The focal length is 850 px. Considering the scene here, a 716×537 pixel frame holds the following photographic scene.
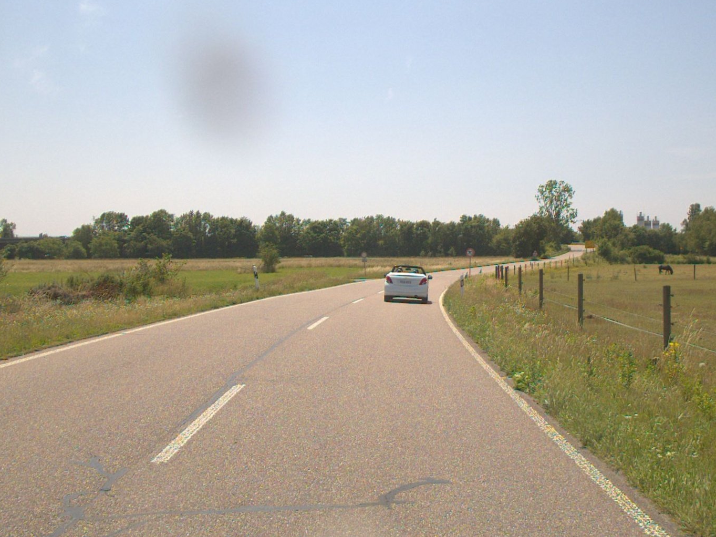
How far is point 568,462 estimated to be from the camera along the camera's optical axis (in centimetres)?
648

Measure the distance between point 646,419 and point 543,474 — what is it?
1.99m

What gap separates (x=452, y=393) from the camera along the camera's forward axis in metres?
9.69

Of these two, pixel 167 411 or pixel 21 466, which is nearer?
pixel 21 466

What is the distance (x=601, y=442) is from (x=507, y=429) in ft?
3.51

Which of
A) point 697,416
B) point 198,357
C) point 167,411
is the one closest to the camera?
point 697,416

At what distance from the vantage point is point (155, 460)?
20.7 ft

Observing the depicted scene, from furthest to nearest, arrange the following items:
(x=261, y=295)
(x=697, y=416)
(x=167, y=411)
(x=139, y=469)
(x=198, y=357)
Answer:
(x=261, y=295)
(x=198, y=357)
(x=167, y=411)
(x=697, y=416)
(x=139, y=469)

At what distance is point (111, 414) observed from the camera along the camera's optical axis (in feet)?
26.6

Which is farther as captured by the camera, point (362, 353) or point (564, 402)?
point (362, 353)

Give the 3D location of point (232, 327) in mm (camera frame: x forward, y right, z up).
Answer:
(18229, -2671, -1194)

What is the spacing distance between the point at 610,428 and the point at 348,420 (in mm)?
2411

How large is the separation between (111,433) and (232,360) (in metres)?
5.15

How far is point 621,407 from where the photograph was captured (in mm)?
7997

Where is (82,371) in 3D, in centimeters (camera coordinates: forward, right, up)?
(1101, -355, -126)

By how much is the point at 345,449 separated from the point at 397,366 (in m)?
5.36

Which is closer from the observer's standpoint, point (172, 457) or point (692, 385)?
point (172, 457)

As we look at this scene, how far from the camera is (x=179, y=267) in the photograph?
131 ft

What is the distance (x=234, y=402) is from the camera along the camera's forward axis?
8805 millimetres

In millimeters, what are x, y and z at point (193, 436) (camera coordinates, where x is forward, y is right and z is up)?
(7228, -1396, -1355)

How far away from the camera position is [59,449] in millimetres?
6594

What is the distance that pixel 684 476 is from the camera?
544 cm

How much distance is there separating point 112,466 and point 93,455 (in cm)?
33
